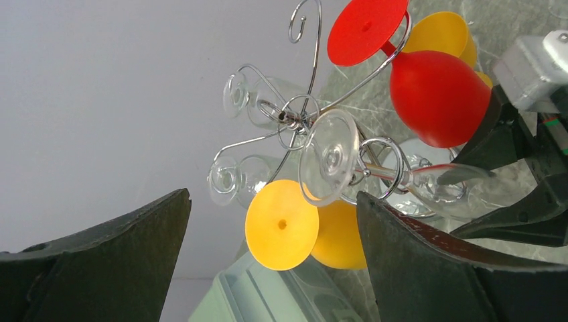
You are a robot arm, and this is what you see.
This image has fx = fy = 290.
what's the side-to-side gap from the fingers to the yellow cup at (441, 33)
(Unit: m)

Right 0.211 meters

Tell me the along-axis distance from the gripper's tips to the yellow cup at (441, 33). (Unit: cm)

29.1 centimeters

